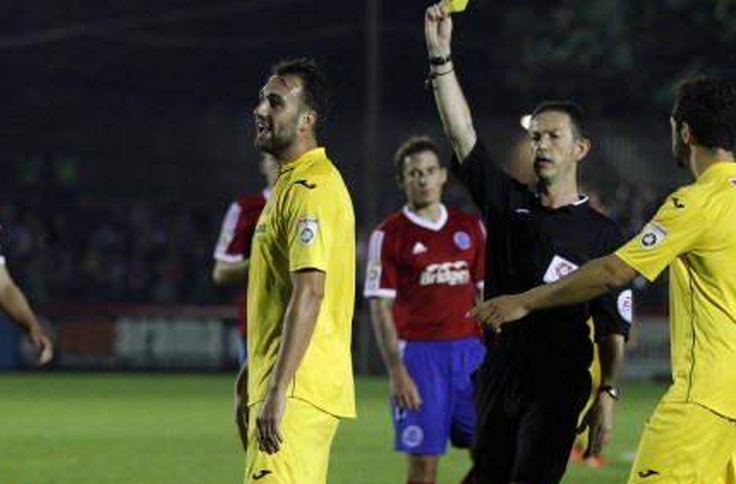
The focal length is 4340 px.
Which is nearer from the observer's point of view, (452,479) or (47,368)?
(452,479)

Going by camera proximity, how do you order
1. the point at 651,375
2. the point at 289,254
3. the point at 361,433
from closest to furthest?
the point at 289,254 < the point at 361,433 < the point at 651,375

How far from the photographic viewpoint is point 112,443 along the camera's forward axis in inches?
1634

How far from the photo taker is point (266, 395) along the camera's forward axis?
51.3ft

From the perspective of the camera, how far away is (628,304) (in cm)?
1803

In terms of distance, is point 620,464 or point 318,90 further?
point 620,464

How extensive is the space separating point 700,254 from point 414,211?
7.61 metres

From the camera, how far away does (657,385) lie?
6473 centimetres

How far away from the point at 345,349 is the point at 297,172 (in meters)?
0.75

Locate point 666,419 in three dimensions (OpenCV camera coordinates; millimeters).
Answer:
(1115, 663, 16228)

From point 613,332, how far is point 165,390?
42870mm

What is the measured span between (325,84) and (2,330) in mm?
54683

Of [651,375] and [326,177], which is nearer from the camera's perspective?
[326,177]

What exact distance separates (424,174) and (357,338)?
49.2 meters

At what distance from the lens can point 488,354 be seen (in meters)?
18.2

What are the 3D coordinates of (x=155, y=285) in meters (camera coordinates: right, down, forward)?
(-3.79, 0.78, 77.39)

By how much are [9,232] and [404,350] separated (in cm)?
5640

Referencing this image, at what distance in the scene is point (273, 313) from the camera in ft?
52.8

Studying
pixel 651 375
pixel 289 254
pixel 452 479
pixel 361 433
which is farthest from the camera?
pixel 651 375

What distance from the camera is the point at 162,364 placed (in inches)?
2817

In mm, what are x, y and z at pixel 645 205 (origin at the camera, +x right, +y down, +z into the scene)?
(4659, -618, 72902)

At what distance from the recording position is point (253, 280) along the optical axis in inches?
641

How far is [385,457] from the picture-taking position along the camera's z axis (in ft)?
129
